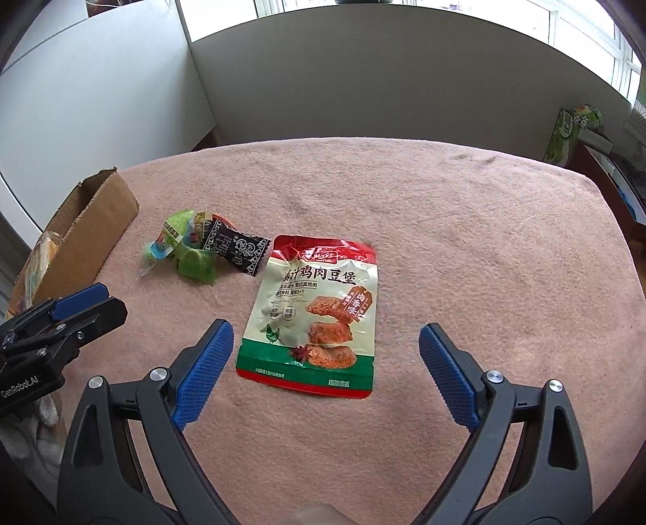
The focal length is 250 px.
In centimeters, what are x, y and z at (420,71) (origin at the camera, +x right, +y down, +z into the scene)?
(24.4, -46.6, 46.6)

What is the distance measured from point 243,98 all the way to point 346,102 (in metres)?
0.307

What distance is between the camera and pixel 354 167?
22.0 centimetres

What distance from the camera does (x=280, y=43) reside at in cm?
46.1

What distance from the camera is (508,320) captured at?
11.9cm

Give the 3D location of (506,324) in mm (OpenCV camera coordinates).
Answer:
(111, 42, 118)

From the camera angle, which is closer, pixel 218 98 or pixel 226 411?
pixel 226 411

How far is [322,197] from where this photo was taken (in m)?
0.201

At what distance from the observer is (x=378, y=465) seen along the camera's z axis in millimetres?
87

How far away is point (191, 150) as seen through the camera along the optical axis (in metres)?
0.609

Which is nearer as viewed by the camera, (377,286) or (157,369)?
(157,369)

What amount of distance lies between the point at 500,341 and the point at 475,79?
66.9 cm

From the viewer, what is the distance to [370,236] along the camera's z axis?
0.172m

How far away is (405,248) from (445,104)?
1.986 ft

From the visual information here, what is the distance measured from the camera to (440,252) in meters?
0.156

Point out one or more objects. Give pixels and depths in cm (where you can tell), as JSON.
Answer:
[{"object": "pink cloth", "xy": [464, 225], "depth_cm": 16.6}, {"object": "box", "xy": [93, 225]}, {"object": "white panel", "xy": [101, 101]}, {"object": "green carton", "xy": [569, 129]}]

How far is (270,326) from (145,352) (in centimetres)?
10.2

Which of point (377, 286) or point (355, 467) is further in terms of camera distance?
point (377, 286)
